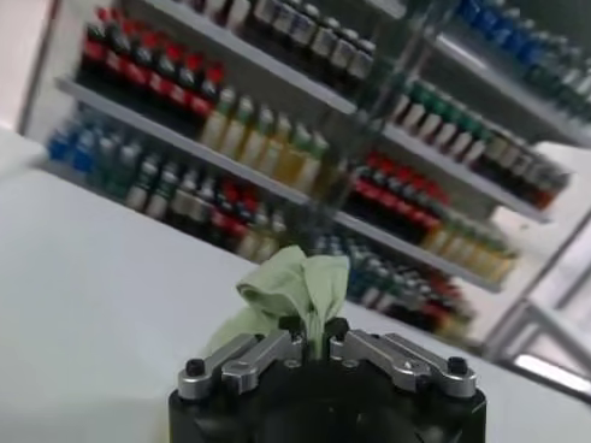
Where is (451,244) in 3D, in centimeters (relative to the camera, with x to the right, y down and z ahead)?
(64.5, 9.7, 164.3)

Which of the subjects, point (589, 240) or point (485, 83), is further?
point (589, 240)

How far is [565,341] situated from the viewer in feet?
4.530

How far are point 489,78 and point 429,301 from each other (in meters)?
0.910

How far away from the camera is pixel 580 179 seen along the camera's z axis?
1684 mm

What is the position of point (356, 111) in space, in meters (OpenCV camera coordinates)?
(0.213, -0.382, 1.391)

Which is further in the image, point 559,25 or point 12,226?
point 559,25

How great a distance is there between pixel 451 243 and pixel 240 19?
3.813 feet

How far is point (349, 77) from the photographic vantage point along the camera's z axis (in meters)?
1.400

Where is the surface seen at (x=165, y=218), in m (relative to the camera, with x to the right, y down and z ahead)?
(-0.473, -0.011, 1.436)

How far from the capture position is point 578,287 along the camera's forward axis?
8.487 ft

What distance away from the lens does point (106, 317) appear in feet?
1.263

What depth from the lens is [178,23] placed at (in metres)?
1.485

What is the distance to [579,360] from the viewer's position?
132.4 cm

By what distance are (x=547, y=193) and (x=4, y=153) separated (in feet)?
6.012

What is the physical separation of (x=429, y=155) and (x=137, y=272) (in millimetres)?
1272

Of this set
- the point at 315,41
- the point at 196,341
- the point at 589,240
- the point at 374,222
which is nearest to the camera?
the point at 196,341

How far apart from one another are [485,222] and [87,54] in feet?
5.632

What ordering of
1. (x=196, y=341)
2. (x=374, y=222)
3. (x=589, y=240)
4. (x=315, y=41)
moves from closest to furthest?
(x=196, y=341), (x=315, y=41), (x=374, y=222), (x=589, y=240)

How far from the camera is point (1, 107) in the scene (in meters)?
1.873

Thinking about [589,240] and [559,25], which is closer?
[559,25]

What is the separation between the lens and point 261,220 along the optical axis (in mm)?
1491

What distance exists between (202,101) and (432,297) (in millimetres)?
1219
